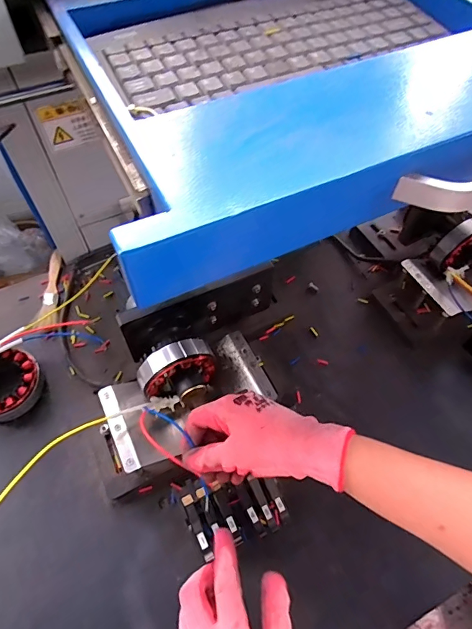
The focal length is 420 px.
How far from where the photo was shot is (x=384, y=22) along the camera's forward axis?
35.9 centimetres

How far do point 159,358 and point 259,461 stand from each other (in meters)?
0.166

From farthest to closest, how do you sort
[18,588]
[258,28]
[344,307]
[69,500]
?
[344,307]
[69,500]
[18,588]
[258,28]

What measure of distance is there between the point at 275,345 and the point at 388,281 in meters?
0.205

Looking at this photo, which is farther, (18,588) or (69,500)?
(69,500)

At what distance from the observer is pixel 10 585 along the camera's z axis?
16.76 inches

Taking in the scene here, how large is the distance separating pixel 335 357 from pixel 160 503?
28.4 centimetres

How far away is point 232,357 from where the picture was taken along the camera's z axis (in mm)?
505

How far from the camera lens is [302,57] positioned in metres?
0.329

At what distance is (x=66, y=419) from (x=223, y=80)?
44.1cm

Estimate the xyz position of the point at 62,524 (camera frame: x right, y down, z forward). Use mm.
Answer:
(-190, 231, 465)

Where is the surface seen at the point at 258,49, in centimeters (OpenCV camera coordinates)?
(1.8, -21.5, 33.0)

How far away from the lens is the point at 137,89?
30.0 cm

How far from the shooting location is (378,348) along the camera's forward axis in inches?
22.35

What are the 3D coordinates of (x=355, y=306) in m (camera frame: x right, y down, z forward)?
(0.176, -0.013, 0.613)

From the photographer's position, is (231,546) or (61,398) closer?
(231,546)

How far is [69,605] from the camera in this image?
42.7 centimetres

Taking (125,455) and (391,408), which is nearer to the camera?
(125,455)

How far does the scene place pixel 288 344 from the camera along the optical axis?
0.578m

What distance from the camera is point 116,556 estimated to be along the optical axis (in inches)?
17.75

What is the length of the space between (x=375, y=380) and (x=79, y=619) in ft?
1.373

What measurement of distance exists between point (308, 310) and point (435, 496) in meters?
0.348

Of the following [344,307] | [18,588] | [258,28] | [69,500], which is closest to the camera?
[258,28]
